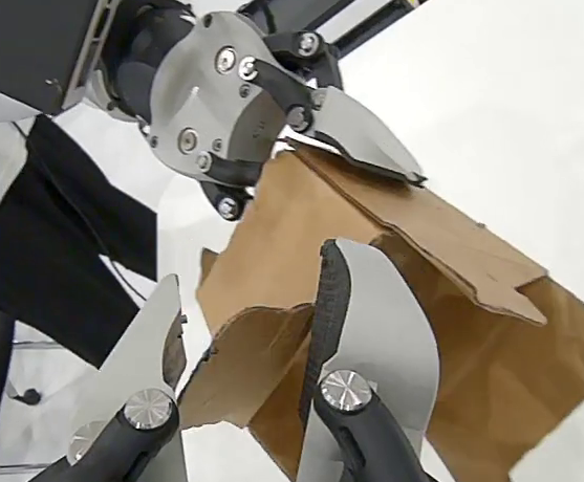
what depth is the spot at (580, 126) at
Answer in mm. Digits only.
362
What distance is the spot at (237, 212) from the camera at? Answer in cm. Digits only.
22.4
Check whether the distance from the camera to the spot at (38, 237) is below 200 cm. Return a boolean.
true
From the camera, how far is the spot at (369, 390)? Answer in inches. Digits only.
3.4
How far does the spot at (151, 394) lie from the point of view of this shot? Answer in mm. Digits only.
85
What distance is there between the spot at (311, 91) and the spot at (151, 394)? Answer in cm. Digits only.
15.3
